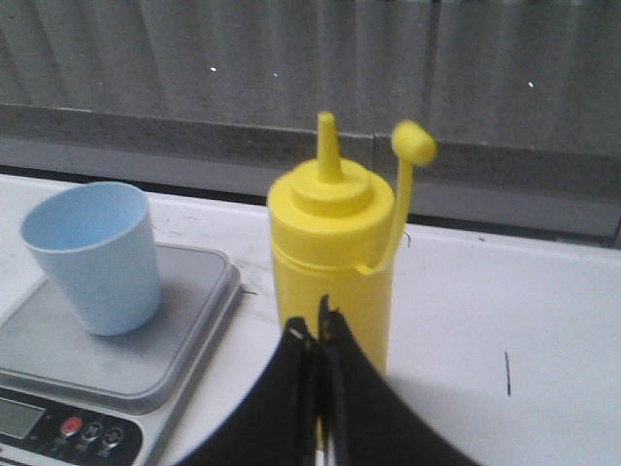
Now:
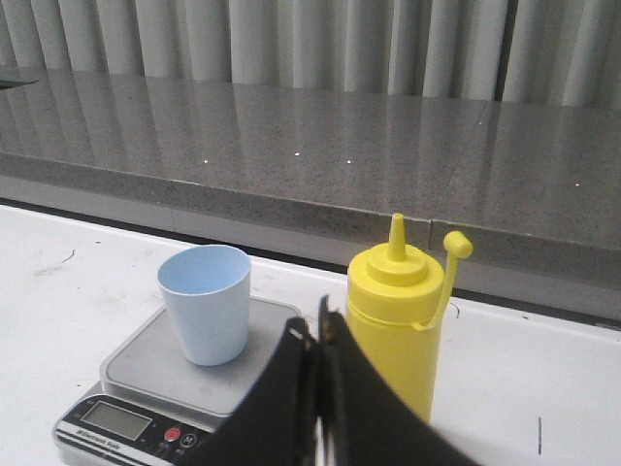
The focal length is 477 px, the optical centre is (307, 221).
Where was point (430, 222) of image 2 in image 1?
[372, 138]
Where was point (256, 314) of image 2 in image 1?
[174, 265]
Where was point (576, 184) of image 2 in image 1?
[530, 85]
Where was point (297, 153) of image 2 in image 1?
[213, 69]
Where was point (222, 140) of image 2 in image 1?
[122, 58]
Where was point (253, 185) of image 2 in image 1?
[160, 109]
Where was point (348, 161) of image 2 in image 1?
[274, 74]
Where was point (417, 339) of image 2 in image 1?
[365, 285]
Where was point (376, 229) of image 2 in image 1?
[311, 151]
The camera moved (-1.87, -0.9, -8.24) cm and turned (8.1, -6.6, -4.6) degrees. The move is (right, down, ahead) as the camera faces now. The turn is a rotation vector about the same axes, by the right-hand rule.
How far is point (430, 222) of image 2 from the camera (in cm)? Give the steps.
Same point in image 1: (372, 138)
Lens distortion: small
Corrected for the turn = (372, 138) rotated by (-8.1, 6.6, 4.6) degrees = (432, 213)
Disparity in y = 213 - 222 = -9 px, too small to triangulate
Depth ≈ 52.1 cm
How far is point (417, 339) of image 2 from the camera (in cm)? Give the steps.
Same point in image 1: (365, 285)
Lens distortion: small
Corrected for the turn = (365, 285) rotated by (-8.1, 6.6, 4.6) degrees = (416, 365)
Disparity in y = 365 - 339 = 26 px
Pixels from centre = 365 - 221 = 144 px
Depth = (focal length · move down - pixels from centre · move ahead) / disparity = (477 · (-0.9) - 144 · (-8.24)) / 26 = (-429.3 - (-1186.56)) / 26 = 757.26 / 26 = 29.1 cm
